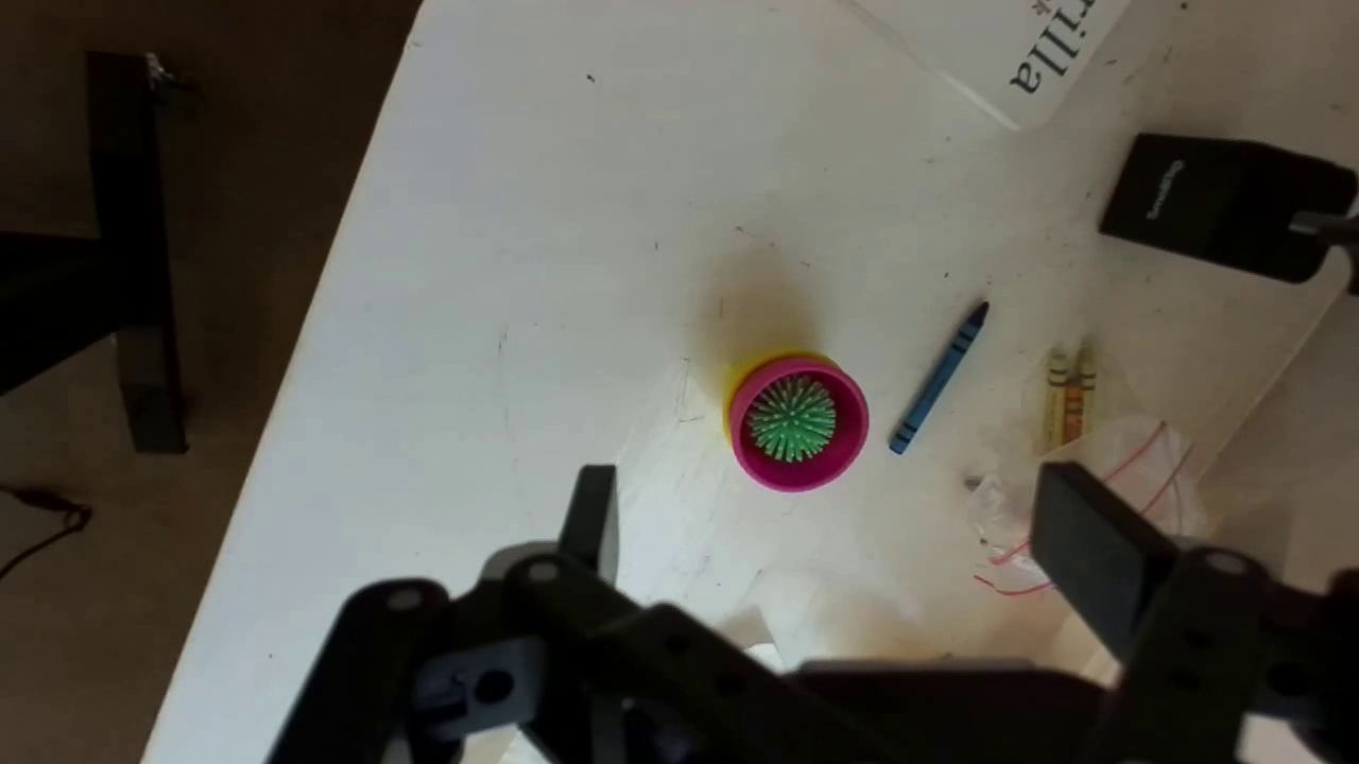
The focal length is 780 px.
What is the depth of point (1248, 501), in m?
0.420
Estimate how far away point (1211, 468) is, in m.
0.440
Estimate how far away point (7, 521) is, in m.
1.318
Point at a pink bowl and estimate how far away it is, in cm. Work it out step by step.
Location: (788, 476)
Edges: (733, 448), (863, 396)
Size in pixels = sqrt((863 - 733)^2 + (448 - 396)^2) = 140 px
Physical size: about 5.9 cm
Depth = focal length * physical size / size in pixels = 780 * 5.9 / 140 = 32.9 cm
